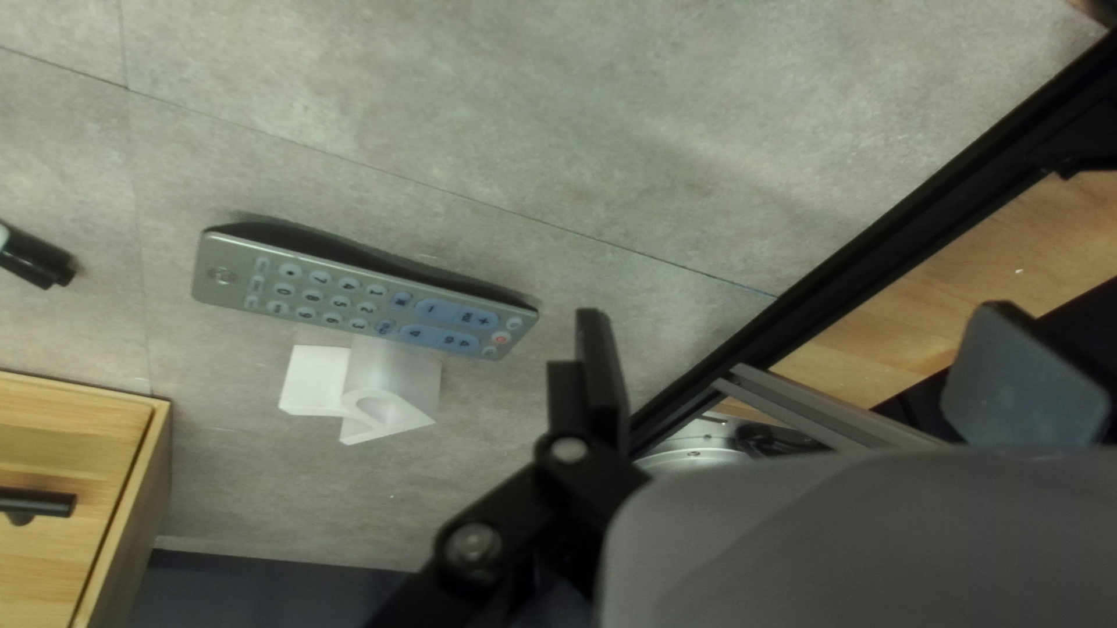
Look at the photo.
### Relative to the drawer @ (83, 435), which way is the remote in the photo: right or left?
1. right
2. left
1.

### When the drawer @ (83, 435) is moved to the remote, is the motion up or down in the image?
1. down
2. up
2.

